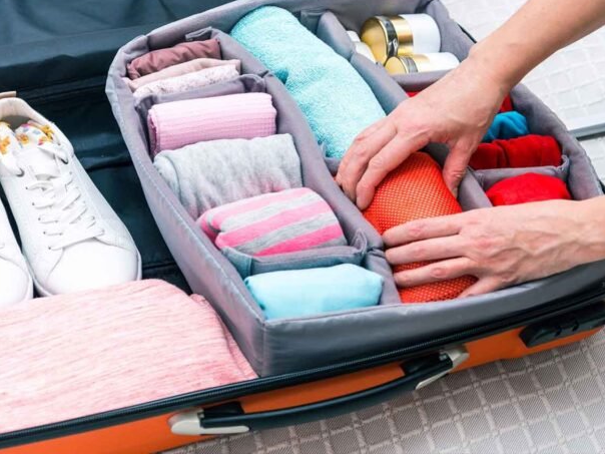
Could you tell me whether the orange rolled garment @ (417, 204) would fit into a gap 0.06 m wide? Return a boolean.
false
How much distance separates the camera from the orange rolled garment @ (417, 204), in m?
1.32 m.
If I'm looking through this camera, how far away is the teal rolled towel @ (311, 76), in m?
About 1.45 m.
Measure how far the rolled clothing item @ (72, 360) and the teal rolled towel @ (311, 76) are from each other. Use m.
Straight line: 0.41 m.
